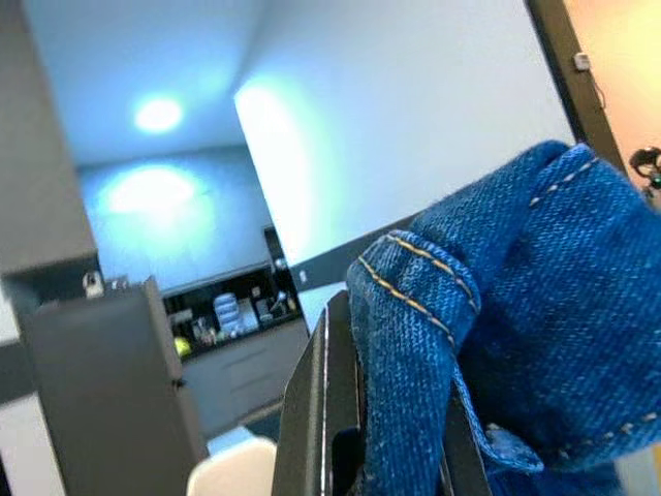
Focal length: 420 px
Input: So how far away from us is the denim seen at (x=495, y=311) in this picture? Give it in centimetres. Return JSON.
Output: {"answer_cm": 7.8}
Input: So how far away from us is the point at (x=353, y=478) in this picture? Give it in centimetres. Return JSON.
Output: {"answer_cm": 6.3}
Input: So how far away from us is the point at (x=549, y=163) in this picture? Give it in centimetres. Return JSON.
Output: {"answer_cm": 7.7}
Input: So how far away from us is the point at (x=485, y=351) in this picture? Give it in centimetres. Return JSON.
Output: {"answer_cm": 8.1}
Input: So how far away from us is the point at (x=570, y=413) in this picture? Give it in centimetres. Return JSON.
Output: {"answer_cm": 7.4}
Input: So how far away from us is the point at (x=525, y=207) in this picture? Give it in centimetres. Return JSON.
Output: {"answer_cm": 7.4}
